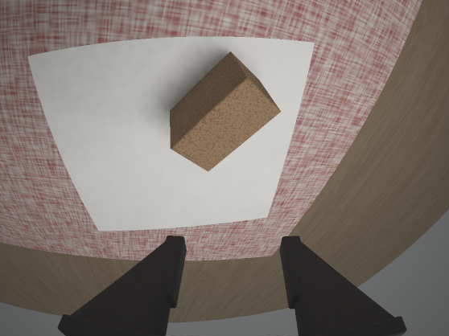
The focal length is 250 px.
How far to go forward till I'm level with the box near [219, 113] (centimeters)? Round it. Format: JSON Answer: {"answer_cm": 12}
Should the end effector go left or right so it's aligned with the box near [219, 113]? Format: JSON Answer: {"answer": "left"}
